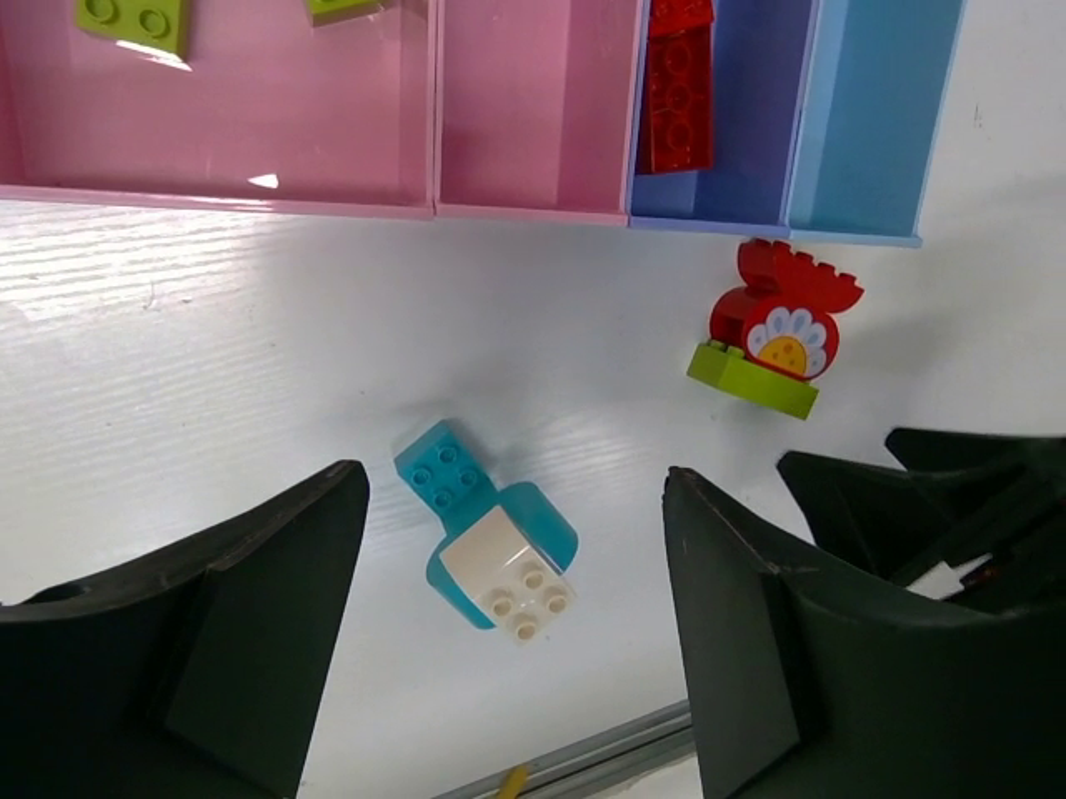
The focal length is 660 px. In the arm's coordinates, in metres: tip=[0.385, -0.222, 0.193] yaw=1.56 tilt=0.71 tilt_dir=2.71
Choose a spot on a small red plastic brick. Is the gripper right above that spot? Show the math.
Small red plastic brick: at (678, 59)
Where the gripper would land: (401, 353)
Error right in the picture ≈ 0.123 m
Error up in the picture ≈ 0.131 m
Picture right, in the arm's axes = (cos(yaw), sin(yaw)) = (cos(1.56), sin(1.56)) = (0.011, 1.000)
Picture up, in the arm's axes = (-sin(yaw), cos(yaw)) = (-1.000, 0.011)
Move = error right × picture right + error up × picture up = 0.123 × (0.011, 1.000) + 0.131 × (-1.000, 0.011) = (-0.130, 0.124) m
Target = tip + move = (0.385, -0.222) + (-0.130, 0.124) = (0.255, -0.098) m
Length of the move = √((-0.130)² + 0.124²) = 0.180 m
Lined up (within 0.02 m)? 0.180 ≥ 0.02, so no
